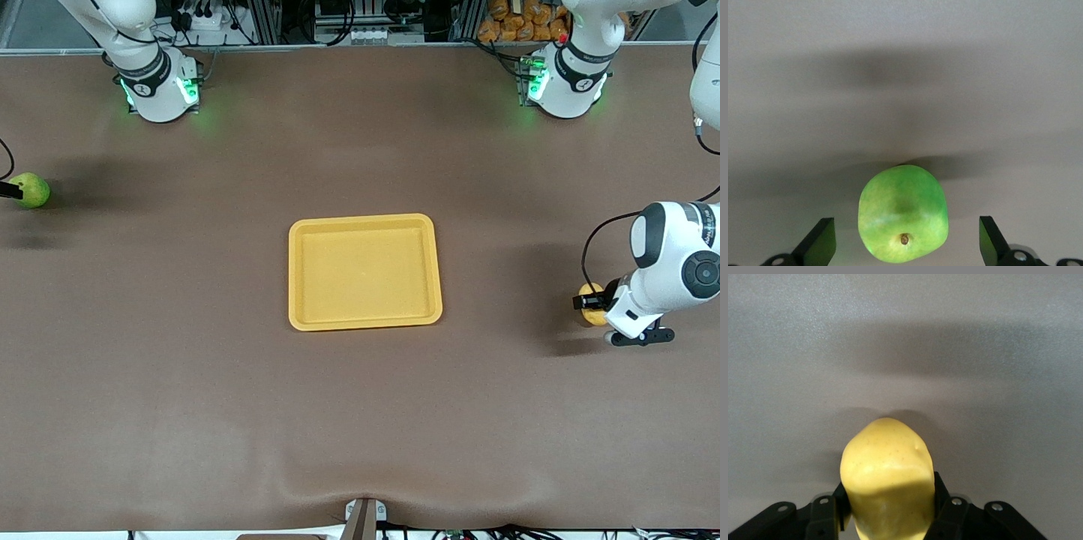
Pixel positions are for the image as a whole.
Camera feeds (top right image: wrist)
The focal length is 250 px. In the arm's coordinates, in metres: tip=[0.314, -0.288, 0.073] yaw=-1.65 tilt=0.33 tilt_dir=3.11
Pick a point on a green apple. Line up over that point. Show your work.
Green apple: pixel (903, 214)
Spot straight below the gripper: (908, 189)
Gap right in the picture ≈ -0.004 m
Gap up in the picture ≈ -0.011 m
Picture right, in the arm's axes = (cos(yaw), sin(yaw)) = (cos(-1.65), sin(-1.65)) = (-0.079, -0.997)
Picture up, in the arm's axes = (-sin(yaw), cos(yaw)) = (0.997, -0.079)
Move = gap right · picture right + gap up · picture up = -0.004 · (-0.079, -0.997) + (-0.011) · (0.997, -0.079) = (-0.011, 0.005) m
New position = tip + move = (0.314, -0.288) + (-0.011, 0.005) = (0.303, -0.283) m
Length of the move = √((-0.011)² + 0.005²) = 0.012 m
Lined up already (within 0.02 m)? 0.012 < 0.02, so yes
